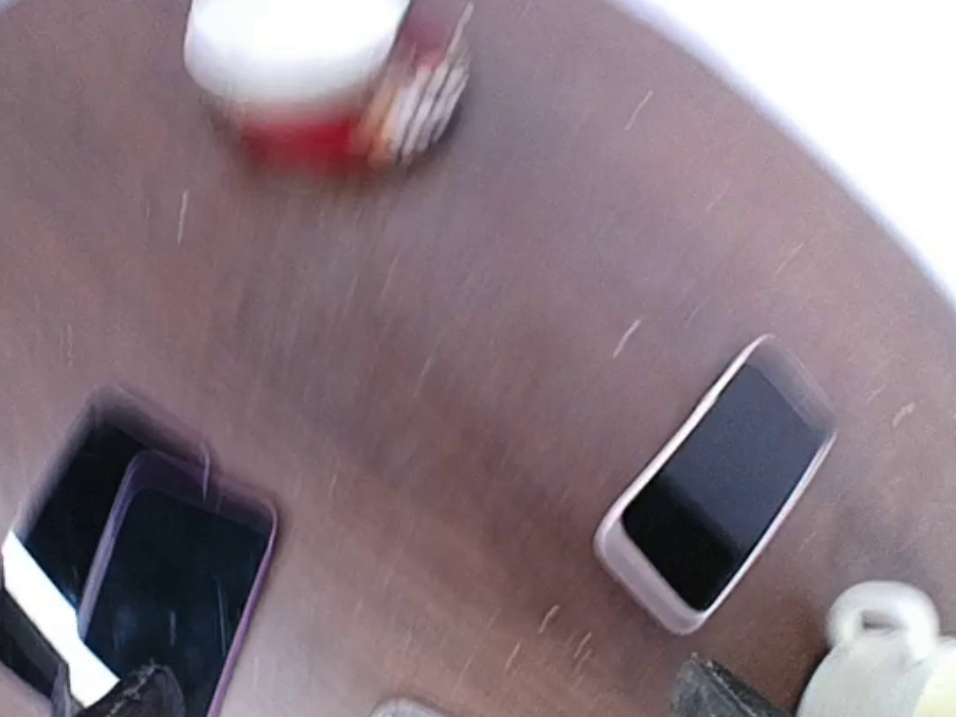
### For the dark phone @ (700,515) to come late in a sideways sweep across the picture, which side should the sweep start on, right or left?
left

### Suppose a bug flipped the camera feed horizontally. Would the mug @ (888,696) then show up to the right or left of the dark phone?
left

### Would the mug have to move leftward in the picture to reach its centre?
yes

